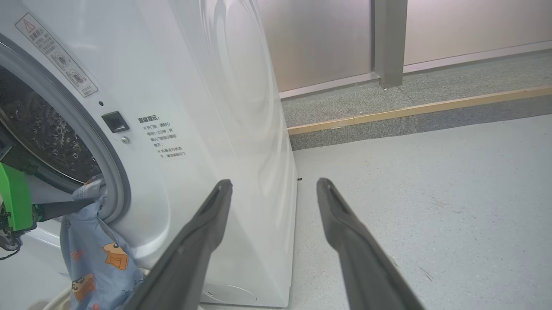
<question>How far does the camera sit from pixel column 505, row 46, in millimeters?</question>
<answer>924 mm</answer>
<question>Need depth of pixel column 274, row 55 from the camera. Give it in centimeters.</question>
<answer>104.1 cm</answer>
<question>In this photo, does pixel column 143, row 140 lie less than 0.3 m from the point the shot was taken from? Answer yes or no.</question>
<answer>Yes</answer>
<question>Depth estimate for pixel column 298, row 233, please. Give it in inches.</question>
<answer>24.2 in</answer>
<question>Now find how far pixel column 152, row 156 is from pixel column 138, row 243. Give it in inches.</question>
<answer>9.9 in</answer>
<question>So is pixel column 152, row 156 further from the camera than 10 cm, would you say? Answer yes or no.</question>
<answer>Yes</answer>
